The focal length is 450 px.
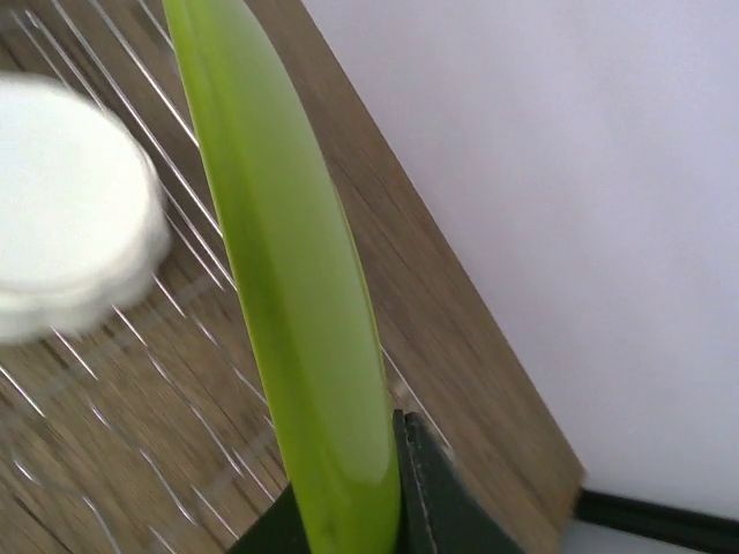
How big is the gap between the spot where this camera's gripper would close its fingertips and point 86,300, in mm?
199

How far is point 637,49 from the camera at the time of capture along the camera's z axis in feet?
0.955

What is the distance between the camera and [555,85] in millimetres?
336

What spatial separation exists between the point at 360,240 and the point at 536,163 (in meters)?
0.167

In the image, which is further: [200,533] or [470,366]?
[470,366]

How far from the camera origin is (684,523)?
483mm

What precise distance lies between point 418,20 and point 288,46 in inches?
4.86

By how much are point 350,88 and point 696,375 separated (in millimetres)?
419

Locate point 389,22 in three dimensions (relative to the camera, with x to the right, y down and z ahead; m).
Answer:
(0.020, -0.223, 0.393)

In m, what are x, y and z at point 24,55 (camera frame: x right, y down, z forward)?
(-0.221, -0.143, 0.289)

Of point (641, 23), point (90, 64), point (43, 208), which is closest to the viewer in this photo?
point (43, 208)

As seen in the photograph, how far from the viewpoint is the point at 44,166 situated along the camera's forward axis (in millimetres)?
219

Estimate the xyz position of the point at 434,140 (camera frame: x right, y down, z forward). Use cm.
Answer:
(6.5, -13.1, 43.1)

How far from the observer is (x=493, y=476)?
0.464 metres

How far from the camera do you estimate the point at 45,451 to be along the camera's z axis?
0.257m

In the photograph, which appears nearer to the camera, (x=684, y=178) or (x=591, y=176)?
(x=684, y=178)

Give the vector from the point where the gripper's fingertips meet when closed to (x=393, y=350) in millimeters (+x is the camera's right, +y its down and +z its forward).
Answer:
(22, 34, 324)

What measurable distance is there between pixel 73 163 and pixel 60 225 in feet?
0.111

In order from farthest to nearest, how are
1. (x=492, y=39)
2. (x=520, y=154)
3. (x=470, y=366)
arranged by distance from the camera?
(x=470, y=366) > (x=520, y=154) > (x=492, y=39)

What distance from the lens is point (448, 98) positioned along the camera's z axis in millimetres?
398

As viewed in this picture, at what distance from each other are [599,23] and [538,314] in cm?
27.2

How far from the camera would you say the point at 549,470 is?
0.518 metres

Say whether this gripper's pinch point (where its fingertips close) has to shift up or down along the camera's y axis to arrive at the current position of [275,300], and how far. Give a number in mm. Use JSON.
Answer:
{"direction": "up", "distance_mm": 32}

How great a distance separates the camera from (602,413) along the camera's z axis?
49.2 cm

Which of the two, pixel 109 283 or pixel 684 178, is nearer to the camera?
pixel 109 283

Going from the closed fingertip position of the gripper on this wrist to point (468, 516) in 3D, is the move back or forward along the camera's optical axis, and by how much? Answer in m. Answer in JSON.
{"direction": "back", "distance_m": 0.040}

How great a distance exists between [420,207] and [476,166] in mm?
79
